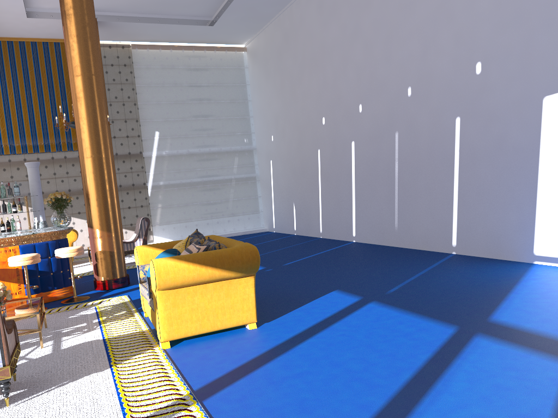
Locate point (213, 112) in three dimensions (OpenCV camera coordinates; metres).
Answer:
(-2.28, -3.08, 14.61)

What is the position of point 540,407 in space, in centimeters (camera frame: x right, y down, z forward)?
(140, 108, 269)

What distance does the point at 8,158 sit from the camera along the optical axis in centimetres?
1253

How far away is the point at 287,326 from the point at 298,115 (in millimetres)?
8370

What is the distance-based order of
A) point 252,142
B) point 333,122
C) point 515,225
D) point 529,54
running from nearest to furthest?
point 529,54 → point 515,225 → point 333,122 → point 252,142

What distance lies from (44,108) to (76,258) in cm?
403

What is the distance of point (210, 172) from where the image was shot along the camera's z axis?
14589 millimetres

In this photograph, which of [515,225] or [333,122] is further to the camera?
[333,122]

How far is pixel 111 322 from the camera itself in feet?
18.2

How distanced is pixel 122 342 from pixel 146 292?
59cm

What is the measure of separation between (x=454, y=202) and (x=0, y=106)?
1130 cm

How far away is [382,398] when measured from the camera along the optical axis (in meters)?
3.00

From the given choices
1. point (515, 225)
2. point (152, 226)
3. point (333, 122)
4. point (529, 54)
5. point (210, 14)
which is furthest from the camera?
point (152, 226)

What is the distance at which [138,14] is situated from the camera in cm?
1225

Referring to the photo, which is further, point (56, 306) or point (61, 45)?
point (61, 45)

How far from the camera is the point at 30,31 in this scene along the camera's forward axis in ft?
39.8

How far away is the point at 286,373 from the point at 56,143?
11.7 metres

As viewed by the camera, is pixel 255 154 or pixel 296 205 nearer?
pixel 296 205

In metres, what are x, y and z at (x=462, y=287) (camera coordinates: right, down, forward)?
(1.99, 0.85, 5.56)

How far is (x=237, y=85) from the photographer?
14.9 meters

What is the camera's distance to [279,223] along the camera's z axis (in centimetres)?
1424

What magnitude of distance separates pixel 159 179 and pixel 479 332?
11.5m

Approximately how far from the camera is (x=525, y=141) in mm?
6364
